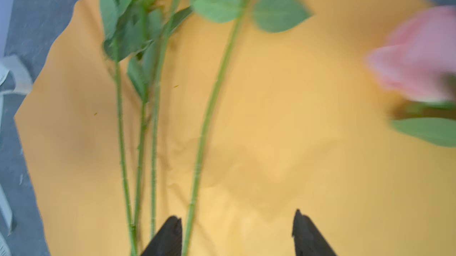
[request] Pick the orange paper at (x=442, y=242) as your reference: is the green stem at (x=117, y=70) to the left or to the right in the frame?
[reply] left
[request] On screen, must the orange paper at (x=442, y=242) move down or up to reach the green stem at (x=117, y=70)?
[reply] up
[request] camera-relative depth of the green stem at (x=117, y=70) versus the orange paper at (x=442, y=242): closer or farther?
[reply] farther
